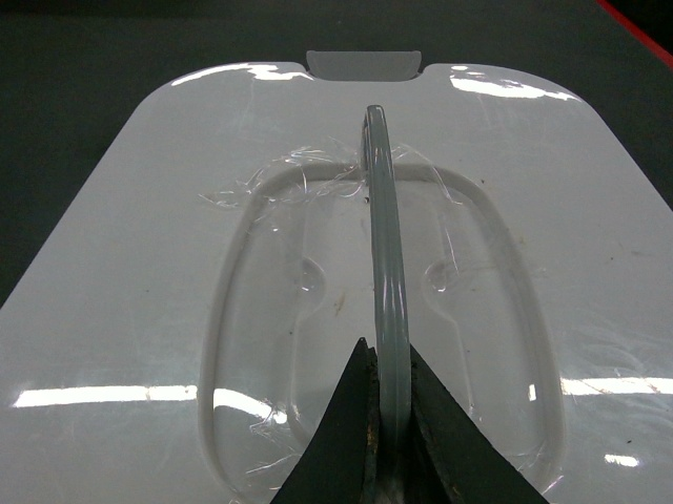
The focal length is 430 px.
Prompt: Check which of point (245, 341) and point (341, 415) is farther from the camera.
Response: Point (245, 341).

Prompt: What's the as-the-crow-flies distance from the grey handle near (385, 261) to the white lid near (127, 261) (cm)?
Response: 9.7 cm.

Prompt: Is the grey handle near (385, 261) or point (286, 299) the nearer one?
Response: The grey handle near (385, 261).

